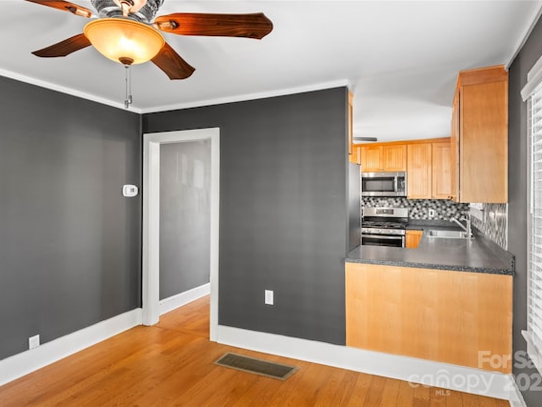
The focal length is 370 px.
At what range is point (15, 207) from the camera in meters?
2.87

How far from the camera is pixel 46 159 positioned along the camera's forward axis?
3.10 m

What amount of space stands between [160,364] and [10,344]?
114 cm

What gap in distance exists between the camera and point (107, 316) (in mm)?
3643

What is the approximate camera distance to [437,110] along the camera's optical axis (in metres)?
3.83

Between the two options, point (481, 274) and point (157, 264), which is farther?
point (157, 264)

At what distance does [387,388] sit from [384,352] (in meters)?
0.28

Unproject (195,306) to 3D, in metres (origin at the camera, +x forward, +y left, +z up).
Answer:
(4.69, 0.97, -1.32)

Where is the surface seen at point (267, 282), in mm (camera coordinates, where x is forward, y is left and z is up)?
(3359, 35, -728)

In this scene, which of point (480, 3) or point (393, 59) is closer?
point (480, 3)

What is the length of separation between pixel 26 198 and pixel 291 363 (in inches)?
101

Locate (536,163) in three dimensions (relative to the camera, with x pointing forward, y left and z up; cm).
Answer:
(195, -142, 21)

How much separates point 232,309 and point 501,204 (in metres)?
2.48

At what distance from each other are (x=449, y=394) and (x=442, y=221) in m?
3.94

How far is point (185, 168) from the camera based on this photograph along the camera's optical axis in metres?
4.83

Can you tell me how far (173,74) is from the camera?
212 cm

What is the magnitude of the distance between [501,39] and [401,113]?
1.84m

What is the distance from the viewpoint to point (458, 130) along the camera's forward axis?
9.37ft

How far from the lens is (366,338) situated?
2.96 metres

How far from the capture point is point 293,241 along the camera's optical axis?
10.7ft

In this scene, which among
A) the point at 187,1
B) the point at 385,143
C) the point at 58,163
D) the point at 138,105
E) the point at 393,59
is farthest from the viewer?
the point at 385,143

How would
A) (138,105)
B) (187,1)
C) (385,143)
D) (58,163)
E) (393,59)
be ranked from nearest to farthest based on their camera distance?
(187,1) < (393,59) < (58,163) < (138,105) < (385,143)

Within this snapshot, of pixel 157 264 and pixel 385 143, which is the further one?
pixel 385 143
